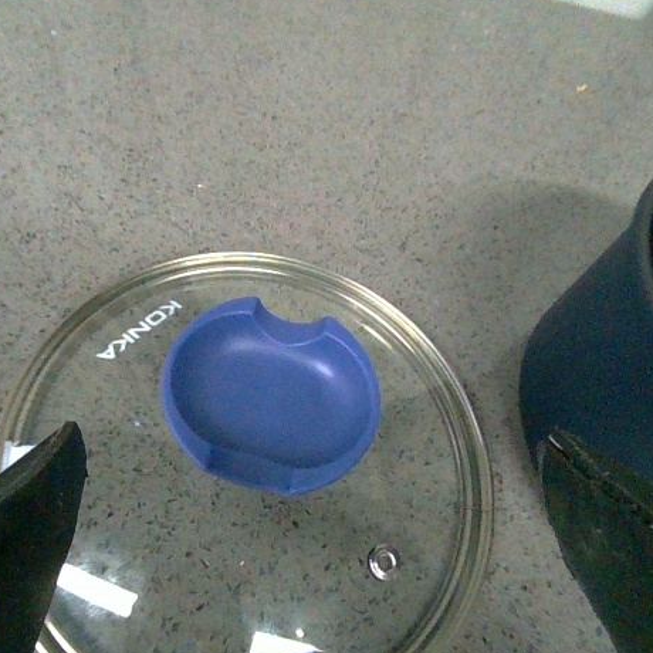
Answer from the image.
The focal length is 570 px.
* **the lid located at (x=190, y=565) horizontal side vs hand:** Left
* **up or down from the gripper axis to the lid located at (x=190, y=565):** Down
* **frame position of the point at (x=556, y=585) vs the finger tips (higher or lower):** Lower
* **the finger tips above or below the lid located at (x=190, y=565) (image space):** Above
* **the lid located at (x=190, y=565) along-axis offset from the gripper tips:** 3.7 centimetres
